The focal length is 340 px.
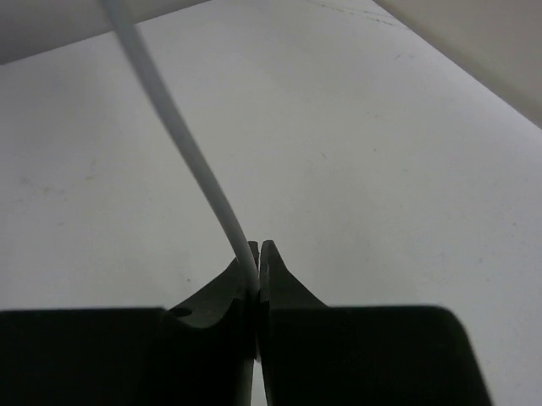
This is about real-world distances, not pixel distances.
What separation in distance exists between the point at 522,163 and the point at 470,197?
0.094 m

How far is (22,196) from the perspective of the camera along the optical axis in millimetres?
389

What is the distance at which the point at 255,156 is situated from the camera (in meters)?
0.415

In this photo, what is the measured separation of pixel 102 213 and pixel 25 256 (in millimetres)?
87

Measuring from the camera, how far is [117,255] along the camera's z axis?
1.150 feet

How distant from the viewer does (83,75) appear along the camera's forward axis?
0.495 meters

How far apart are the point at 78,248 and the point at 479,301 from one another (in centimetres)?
41.4

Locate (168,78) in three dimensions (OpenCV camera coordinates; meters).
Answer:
(-0.154, -0.188, 0.491)

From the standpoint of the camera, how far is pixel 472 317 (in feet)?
1.036

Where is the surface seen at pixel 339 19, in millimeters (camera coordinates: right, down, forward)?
(113, -317, 564)

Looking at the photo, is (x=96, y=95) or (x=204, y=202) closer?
(x=204, y=202)

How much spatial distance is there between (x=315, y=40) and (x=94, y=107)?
0.350 m

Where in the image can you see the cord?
(182, 135)

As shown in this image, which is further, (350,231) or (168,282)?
(350,231)

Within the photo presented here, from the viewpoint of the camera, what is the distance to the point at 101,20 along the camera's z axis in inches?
23.74

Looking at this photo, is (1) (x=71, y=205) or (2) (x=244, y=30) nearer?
(1) (x=71, y=205)

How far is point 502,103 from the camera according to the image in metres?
0.461

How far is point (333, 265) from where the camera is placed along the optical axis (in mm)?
343
